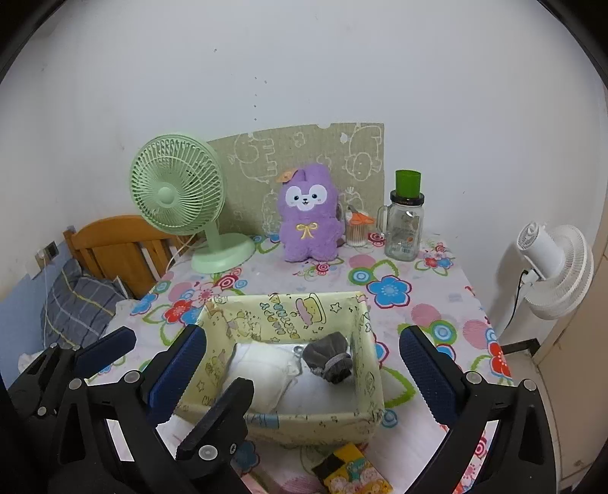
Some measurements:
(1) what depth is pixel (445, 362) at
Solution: 7.3 cm.
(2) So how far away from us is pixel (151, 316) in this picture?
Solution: 40.3 cm.
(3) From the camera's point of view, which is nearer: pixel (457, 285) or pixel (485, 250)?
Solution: Pixel (457, 285).
